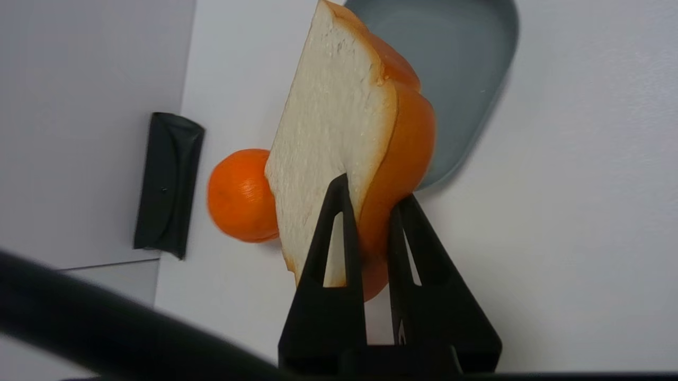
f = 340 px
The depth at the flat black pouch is 16.0 in.
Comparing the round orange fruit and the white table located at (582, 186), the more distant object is the round orange fruit.
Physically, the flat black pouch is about 6.6 in in length.
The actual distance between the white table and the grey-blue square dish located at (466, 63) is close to 3.8 in.
